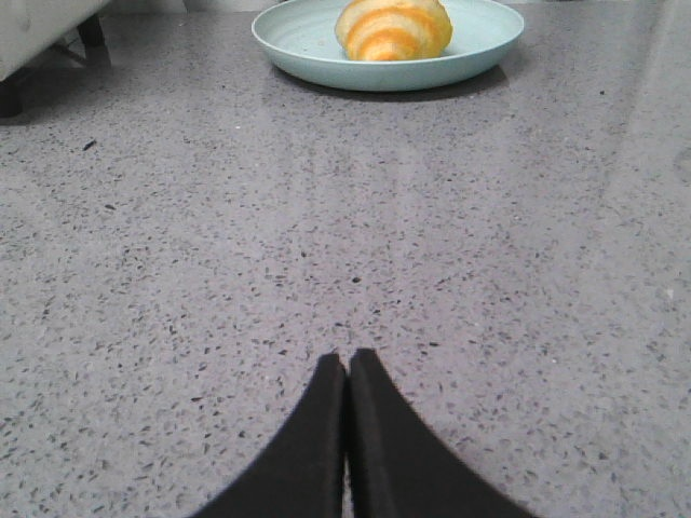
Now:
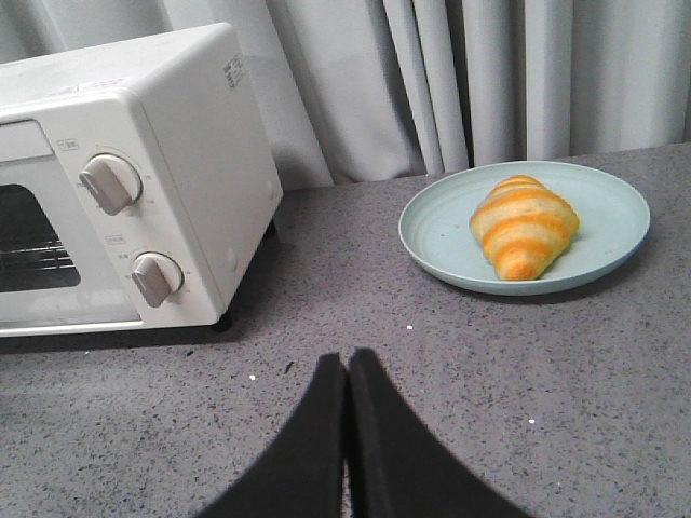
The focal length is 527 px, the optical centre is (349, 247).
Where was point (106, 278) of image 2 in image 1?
out of view
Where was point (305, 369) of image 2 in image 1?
[111, 147]
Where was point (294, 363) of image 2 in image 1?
[97, 142]
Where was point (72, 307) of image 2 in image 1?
out of view
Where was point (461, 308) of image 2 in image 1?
[316, 103]
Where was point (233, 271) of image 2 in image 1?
[23, 32]
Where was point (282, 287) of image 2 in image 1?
[99, 83]
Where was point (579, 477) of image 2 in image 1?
[426, 226]
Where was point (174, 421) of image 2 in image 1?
out of view
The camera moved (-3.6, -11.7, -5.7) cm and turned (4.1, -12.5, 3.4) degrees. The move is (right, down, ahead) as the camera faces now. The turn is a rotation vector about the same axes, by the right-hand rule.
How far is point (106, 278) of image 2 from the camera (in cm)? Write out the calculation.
Same point in image 1: out of view, so can't triangulate
Depth: about 39.7 cm
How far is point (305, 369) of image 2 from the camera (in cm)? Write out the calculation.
Same point in image 1: (111, 147)
Lens distortion: small
With the camera's turn undone = (111, 147) rotated by (-4.1, 12.5, -3.4) degrees = (237, 201)
Parallax in y = 201 - 369 = -168 px
Pixels from centre = 201 - 247 = -46 px
Depth = (focal length * move down - pixels from centre * move ahead) / parallax = (527 * (-11.7) - (-46) * (-5.7)) / (-168) = (-6165.9 - 262.2) / (-168) = -6428.1 / (-168) = 38.3 cm
